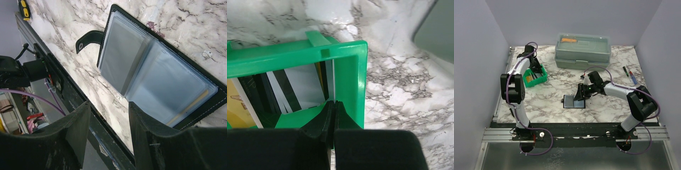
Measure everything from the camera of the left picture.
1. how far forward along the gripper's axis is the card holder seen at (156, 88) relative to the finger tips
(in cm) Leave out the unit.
1.5
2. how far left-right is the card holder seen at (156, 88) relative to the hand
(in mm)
right: 52
